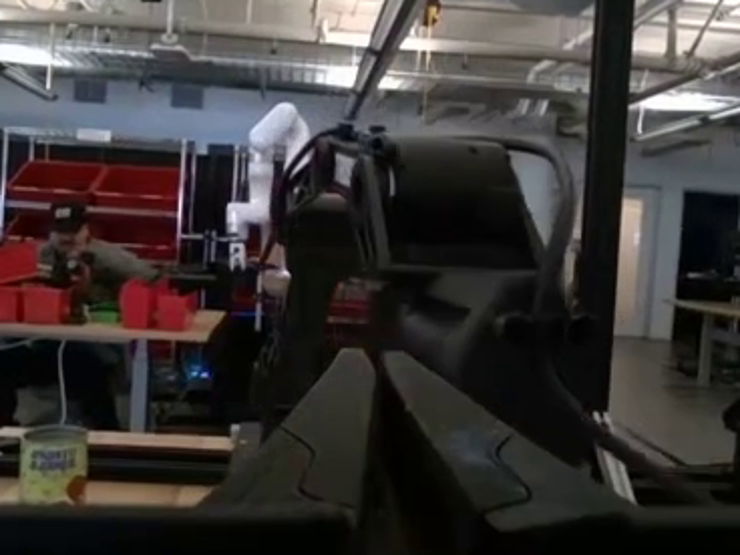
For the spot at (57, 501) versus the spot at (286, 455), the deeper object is the spot at (57, 501).
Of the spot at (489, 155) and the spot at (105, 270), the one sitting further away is the spot at (105, 270).
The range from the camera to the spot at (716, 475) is 34.1 inches.
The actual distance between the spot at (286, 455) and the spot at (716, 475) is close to 37.4 inches.
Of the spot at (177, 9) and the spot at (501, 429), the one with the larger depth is the spot at (177, 9).
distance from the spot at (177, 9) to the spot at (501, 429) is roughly 185.9 inches
